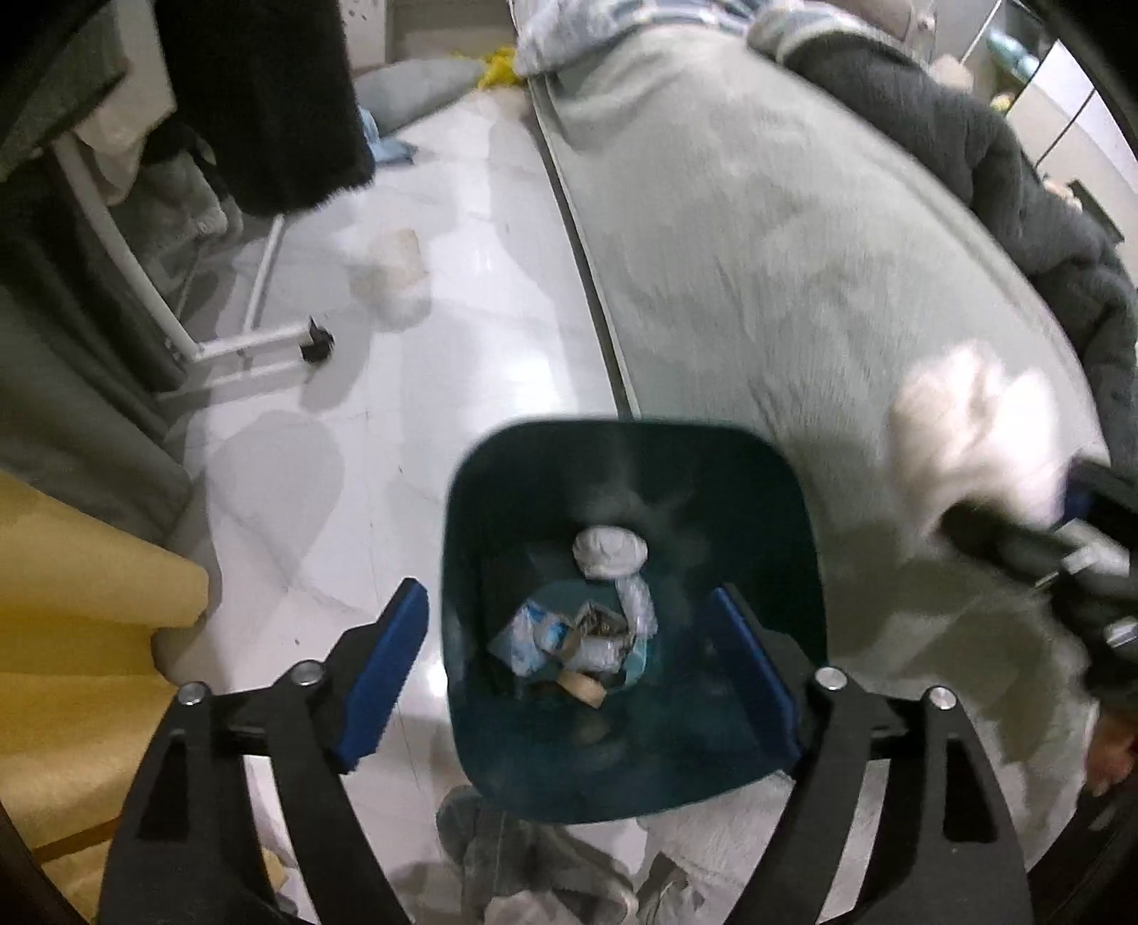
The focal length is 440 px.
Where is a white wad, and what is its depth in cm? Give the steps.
Location: (608, 552)
Opposite edges: (573, 549), (647, 557)
Apparent span = √((647 − 573)² + (557 − 549)²) = 74 px
Real span ≈ 8.1 cm
Distance = focal length × real span / apparent span = 440 × 8.1 / 74 = 48.2 cm
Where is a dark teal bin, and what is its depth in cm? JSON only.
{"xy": [626, 431], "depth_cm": 26.3}
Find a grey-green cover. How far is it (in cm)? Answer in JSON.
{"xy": [782, 250], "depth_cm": 23.4}
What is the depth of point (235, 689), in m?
0.373
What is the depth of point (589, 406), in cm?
58.4
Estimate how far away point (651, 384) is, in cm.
42.9
